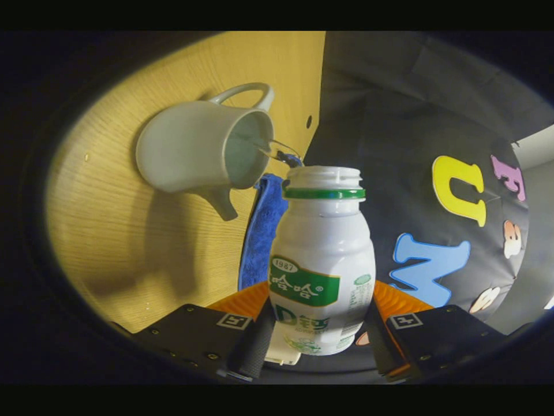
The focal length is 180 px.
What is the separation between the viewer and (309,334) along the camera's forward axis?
81 mm

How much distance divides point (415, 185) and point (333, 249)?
57.7 cm

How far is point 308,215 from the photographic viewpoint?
0.265ft

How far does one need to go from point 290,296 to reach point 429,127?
0.78 meters

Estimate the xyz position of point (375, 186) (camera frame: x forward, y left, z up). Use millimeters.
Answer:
(493, -310, 83)

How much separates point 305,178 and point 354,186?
0.03 meters

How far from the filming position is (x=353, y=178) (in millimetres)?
81

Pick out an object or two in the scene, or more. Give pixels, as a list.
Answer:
- blue coaster (259, 228)
- wooden counter (113, 242)
- water bottle (321, 260)
- teapot (202, 153)

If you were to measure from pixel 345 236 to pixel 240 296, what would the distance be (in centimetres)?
8.7

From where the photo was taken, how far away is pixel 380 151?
0.50m

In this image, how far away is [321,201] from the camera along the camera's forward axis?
78 mm

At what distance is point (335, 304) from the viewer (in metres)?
0.07

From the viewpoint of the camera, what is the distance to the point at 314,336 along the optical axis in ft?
0.26

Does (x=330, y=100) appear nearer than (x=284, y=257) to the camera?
No

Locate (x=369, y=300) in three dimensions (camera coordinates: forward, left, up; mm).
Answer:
(82, -55, -65)

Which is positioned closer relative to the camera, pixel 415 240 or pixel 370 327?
pixel 370 327

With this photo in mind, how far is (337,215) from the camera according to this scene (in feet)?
0.25
